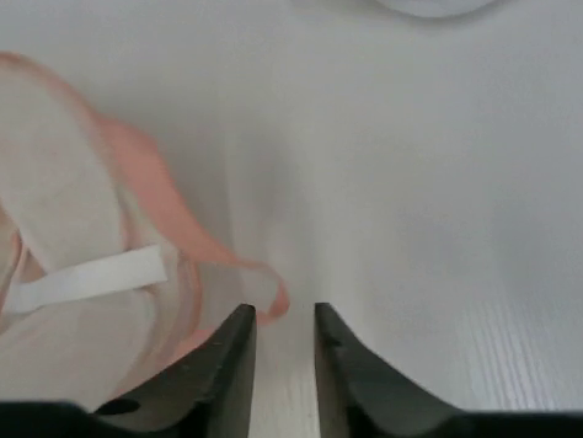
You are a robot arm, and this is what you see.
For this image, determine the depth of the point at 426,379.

roughly 27.7 centimeters

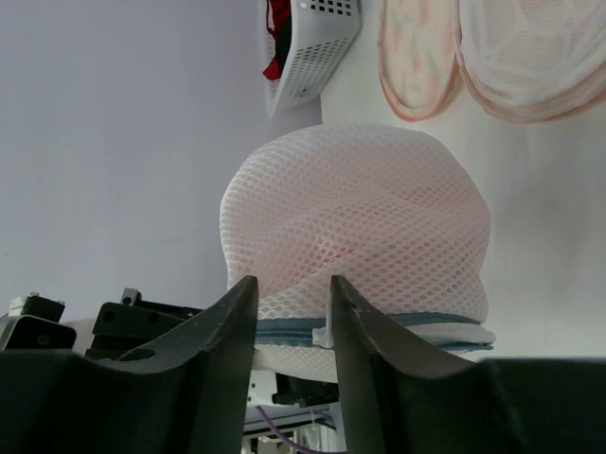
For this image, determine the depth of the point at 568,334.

roughly 23.7 centimeters

